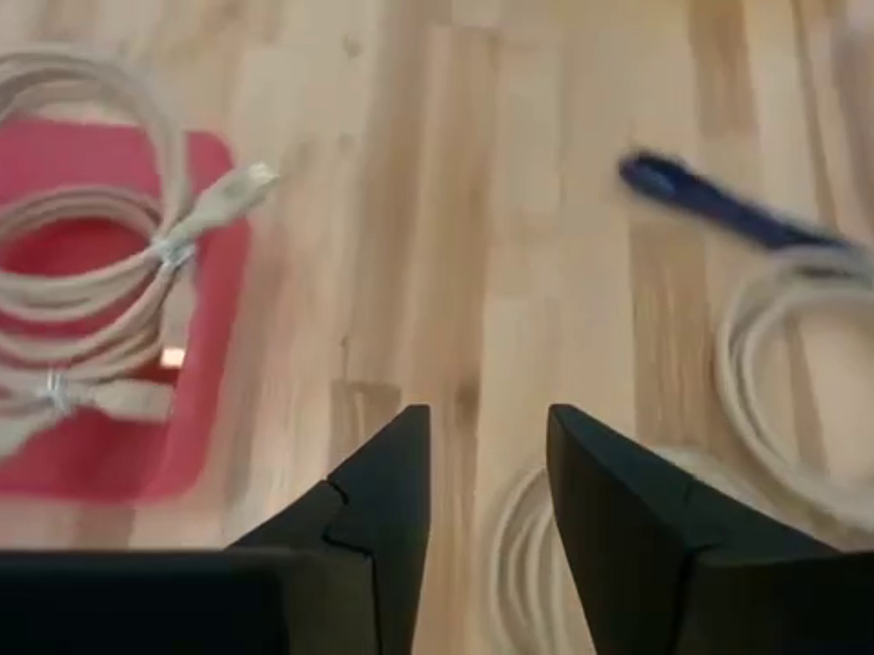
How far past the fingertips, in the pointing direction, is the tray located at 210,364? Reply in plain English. That'd be 19.9 centimeters.
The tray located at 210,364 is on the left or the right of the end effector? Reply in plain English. Left, as far as I can tell.
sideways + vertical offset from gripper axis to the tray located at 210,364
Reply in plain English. Move 13.6 centimeters to the left and 7.0 centimeters down.
